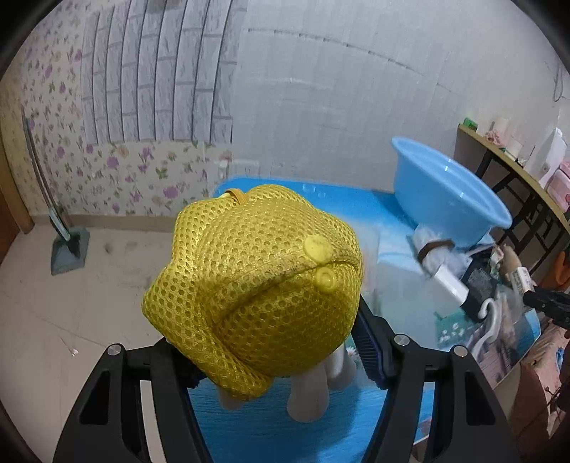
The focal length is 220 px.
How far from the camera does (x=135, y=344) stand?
0.559 m

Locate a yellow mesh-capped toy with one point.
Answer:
(255, 285)

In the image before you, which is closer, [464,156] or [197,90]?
[197,90]

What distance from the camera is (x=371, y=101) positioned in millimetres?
590

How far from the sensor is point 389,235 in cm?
26.6

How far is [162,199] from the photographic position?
81.1 centimetres

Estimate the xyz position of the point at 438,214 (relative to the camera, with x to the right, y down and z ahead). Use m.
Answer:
(0.206, -0.032, 0.244)

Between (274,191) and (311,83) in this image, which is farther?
(311,83)

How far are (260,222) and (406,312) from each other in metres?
0.144

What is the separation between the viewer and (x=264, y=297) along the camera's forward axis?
2.39 inches

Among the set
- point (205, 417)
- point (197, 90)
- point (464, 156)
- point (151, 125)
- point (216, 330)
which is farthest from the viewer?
point (464, 156)

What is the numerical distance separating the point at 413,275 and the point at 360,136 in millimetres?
659

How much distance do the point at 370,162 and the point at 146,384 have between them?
1122mm

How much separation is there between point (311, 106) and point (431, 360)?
720 mm

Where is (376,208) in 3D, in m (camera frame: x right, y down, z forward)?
(0.137, -0.046, 0.311)

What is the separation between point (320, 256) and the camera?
66 mm

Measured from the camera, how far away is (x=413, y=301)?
15.6 centimetres

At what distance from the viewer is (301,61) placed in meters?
0.496
